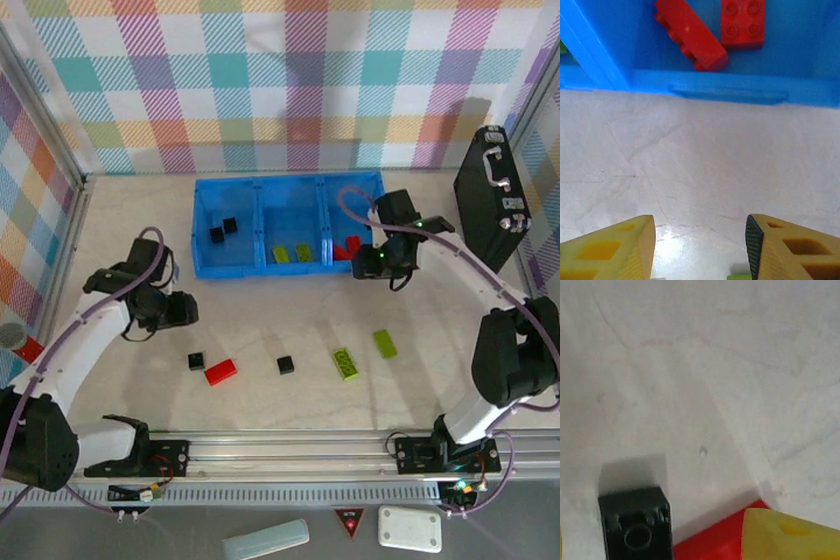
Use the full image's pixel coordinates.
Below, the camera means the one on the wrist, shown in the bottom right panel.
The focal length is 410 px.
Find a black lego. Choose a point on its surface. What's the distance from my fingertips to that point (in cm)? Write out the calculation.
Where the fingertips would meet: at (651, 530), depth ≈ 9.3 cm
Black lego: at (634, 530), depth ≈ 18.9 cm
Forward = object depth - fingertip depth = 18.9 - 9.3 = 9.6 cm
Right of the fingertips ≈ -0.7 cm
Down from the fingertips ≈ 3.6 cm
Total distance = √(forward² + right² + down²) = √(9.6² + (-0.7)² + 3.6²) = 10.3 cm
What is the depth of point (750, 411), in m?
0.213
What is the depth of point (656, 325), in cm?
19.4
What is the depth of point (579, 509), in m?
0.203
